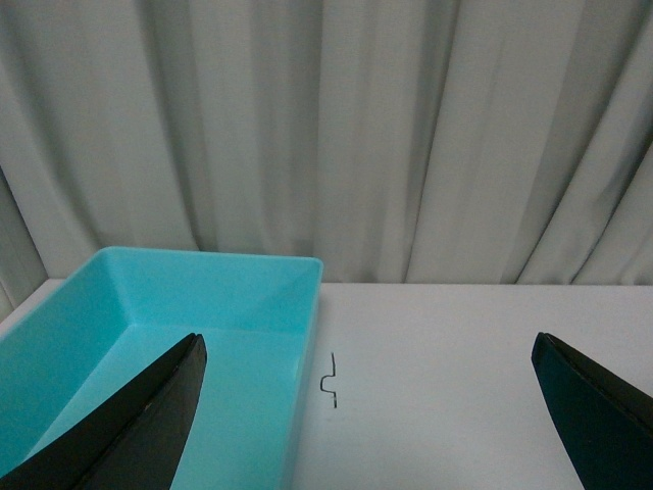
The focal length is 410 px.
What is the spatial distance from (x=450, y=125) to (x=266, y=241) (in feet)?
0.818

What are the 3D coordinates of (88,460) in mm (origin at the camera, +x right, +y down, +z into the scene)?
(-36, 32, 61)

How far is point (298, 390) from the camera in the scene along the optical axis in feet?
0.956

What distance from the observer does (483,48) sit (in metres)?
0.383

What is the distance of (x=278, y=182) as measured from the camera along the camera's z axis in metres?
0.469

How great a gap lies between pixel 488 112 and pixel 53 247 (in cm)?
54.6

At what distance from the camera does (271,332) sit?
1.534 ft

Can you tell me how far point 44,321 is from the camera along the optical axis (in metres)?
0.357

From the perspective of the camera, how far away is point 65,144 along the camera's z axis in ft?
1.470

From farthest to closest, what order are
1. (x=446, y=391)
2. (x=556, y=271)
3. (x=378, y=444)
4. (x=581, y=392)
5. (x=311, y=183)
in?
1. (x=556, y=271)
2. (x=311, y=183)
3. (x=446, y=391)
4. (x=378, y=444)
5. (x=581, y=392)

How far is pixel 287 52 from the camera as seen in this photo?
15.70 inches

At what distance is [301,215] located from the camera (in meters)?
0.503

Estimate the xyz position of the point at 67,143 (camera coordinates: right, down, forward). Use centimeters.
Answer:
(-28.7, -11.9, 44.8)

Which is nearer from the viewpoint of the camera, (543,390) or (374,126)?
(543,390)

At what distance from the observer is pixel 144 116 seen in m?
0.415

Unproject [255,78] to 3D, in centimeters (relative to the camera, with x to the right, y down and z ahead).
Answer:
(-6.9, -17.0, 39.8)

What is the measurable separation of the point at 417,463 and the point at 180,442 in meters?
0.306

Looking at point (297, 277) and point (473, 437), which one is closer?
point (473, 437)

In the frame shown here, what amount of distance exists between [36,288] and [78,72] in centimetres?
29.3

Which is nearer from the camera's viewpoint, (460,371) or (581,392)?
(581,392)

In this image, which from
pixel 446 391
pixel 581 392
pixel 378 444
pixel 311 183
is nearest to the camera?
pixel 581 392

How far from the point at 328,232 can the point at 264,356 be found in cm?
16.8

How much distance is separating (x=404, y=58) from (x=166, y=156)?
26.5 cm
